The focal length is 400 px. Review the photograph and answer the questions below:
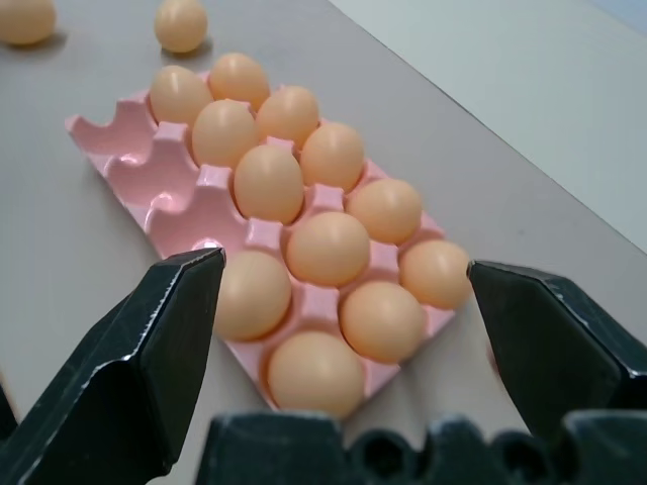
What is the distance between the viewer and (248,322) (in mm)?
173

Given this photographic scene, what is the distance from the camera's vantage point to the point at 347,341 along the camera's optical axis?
192mm

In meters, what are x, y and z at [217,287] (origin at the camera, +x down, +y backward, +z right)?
(0.012, -0.099, -0.025)

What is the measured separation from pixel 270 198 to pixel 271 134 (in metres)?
0.059

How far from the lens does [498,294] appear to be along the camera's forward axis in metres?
0.088

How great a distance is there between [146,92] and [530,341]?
0.861 feet

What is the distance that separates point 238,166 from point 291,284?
0.246 feet

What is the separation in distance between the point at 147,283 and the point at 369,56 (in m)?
0.376

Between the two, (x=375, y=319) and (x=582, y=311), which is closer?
(x=582, y=311)

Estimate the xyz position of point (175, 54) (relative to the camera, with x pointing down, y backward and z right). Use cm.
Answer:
(-15.7, -33.6, -12.1)

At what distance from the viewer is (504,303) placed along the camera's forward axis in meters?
0.086

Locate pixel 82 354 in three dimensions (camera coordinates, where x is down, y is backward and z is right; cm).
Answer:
(1.7, -5.8, -3.4)

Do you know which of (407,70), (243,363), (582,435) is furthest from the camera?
(407,70)

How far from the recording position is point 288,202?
0.217 m

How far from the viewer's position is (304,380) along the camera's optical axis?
166 millimetres

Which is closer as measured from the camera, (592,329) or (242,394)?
(592,329)

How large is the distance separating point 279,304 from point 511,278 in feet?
0.375

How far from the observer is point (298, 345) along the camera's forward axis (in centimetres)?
17.4

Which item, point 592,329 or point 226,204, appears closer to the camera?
point 592,329

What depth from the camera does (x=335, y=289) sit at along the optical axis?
0.646 feet

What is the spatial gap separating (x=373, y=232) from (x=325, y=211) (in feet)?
0.097

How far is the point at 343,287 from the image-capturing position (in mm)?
206

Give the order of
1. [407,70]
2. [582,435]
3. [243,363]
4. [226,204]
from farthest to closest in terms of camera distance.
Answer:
[407,70], [226,204], [243,363], [582,435]
